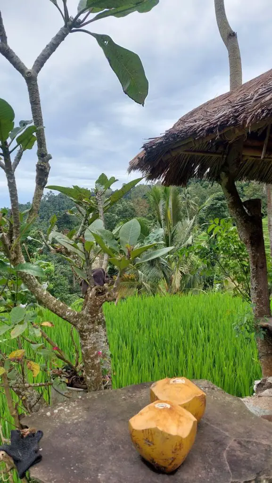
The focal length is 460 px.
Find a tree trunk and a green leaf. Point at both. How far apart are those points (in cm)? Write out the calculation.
Tree trunk: at (91, 356), depth ≈ 154.4 cm
Green leaf: at (125, 68), depth ≈ 125.1 cm
Offset in the image plane ≈ 85.8 cm
Depth offset = 154.4 - 125.1 = 29.3 cm
Distance = √(offset in the image plane² + depth offset²) = √(85.8² + 29.3²) = 90.7 cm
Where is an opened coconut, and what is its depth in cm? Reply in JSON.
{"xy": [163, 434], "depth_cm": 119.0}
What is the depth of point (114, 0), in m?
1.206
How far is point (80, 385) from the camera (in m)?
1.708
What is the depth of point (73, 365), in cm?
185.6
